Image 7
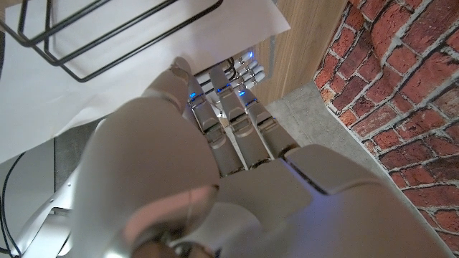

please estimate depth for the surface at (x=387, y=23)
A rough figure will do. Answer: Roughly 15 inches.
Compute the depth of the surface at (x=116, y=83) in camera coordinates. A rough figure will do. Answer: I'd say 6 inches.
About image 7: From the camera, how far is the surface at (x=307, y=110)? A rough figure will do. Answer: Somewhere near 30 inches.
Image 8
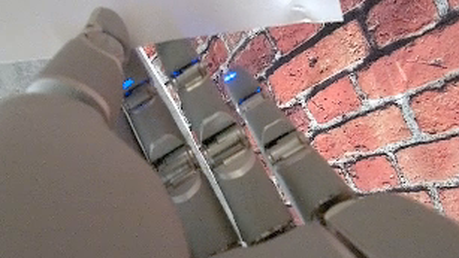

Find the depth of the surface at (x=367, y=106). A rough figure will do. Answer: Its depth is about 22 inches.
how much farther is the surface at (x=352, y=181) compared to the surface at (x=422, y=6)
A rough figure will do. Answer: Estimated 7 inches.
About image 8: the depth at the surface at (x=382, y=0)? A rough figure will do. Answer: It's roughly 19 inches from the lens.
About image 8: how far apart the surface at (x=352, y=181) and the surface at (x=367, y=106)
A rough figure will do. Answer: I get 6 inches.
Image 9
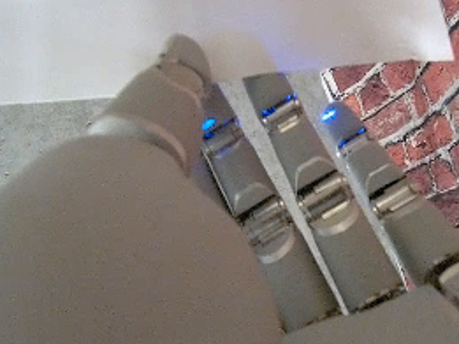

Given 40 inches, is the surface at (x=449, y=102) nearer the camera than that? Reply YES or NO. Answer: YES
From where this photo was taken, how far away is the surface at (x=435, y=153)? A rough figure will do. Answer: Looks like 27 inches.
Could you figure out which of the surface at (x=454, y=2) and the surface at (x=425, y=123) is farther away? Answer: Farther: the surface at (x=425, y=123)
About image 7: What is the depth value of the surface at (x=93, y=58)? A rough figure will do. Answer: Depth: 5 inches.
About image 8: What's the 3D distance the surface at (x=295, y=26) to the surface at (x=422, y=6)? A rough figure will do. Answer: Looks like 7 inches.
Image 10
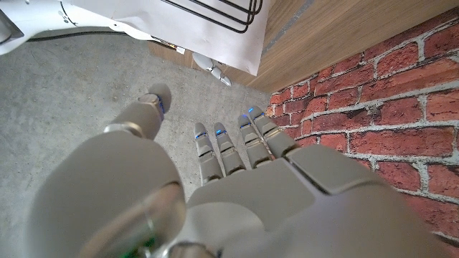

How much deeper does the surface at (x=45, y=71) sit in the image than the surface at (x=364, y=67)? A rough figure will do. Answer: Just about 10 inches.
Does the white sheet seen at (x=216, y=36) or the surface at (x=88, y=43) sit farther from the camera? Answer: The more distant is the surface at (x=88, y=43).
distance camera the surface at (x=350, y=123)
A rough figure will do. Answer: The surface at (x=350, y=123) sits about 19 inches away.
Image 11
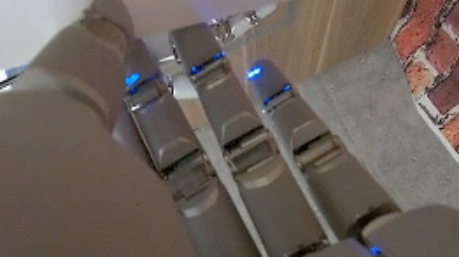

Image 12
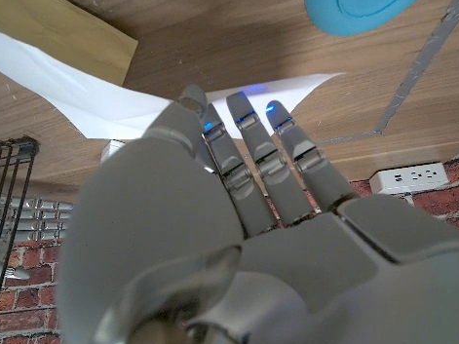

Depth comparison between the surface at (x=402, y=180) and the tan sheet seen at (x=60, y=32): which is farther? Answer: I think the surface at (x=402, y=180).
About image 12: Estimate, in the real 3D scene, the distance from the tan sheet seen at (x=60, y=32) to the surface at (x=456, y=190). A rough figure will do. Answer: Around 31 inches.
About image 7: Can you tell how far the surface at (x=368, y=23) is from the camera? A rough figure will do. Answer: 17 inches from the camera.
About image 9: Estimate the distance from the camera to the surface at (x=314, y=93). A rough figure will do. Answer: I'd estimate 37 inches.
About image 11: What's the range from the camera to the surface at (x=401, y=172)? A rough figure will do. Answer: 31 inches.
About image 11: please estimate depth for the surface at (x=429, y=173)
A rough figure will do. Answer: About 30 inches from the camera.
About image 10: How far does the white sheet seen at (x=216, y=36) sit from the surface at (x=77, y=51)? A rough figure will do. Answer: 36 inches or so.
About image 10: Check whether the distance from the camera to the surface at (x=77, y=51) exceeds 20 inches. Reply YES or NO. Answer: YES
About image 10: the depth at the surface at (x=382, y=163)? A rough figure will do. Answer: It's roughly 16 inches from the lens.
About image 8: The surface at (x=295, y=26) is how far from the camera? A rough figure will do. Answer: About 23 inches from the camera.
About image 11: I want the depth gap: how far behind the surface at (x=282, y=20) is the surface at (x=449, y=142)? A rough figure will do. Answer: Depth difference is 6 inches.
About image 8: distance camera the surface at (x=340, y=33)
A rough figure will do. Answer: Somewhere near 21 inches.
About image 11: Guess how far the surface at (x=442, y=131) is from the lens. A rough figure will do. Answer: Roughly 32 inches from the viewpoint.
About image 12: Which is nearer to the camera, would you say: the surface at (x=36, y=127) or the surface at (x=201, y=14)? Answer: The surface at (x=201, y=14) is closest.
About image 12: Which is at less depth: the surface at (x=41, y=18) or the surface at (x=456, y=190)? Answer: The surface at (x=41, y=18) is nearer.
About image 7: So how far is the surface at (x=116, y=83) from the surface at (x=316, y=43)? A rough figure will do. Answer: 26 inches or so.
